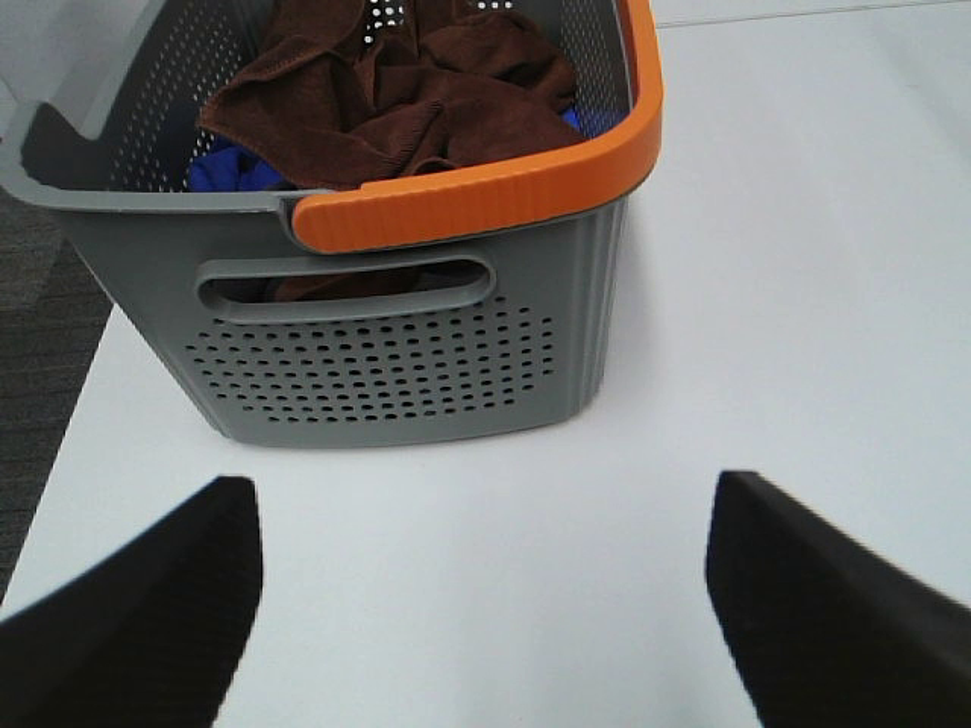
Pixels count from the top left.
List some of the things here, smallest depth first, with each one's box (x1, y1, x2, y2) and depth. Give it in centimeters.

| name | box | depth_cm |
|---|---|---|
| brown cloth | [262, 261, 482, 302] | 32.5 |
| gray plastic laundry basket | [0, 0, 639, 447] | 35.0 |
| blue cloth | [188, 138, 285, 193] | 45.9 |
| brown cloth | [199, 0, 583, 190] | 48.2 |

